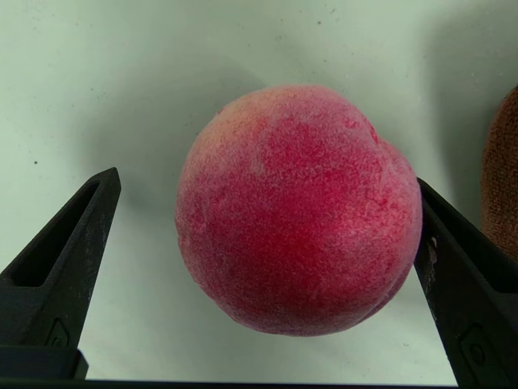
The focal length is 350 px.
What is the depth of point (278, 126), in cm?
7.8
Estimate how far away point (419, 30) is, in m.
0.127
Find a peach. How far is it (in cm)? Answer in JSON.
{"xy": [297, 215], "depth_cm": 7.3}
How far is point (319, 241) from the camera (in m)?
0.072
